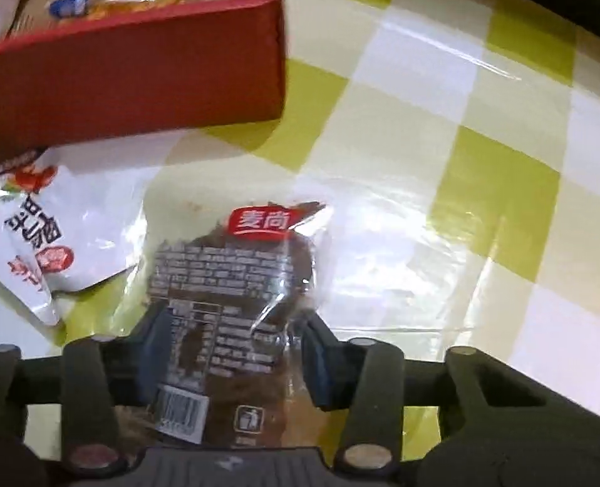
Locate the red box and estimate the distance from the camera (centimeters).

(76,101), 16.6cm

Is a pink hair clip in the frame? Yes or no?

no

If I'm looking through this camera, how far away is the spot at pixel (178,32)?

approx. 14.1cm

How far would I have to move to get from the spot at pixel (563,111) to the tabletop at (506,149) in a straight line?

approx. 4.7cm

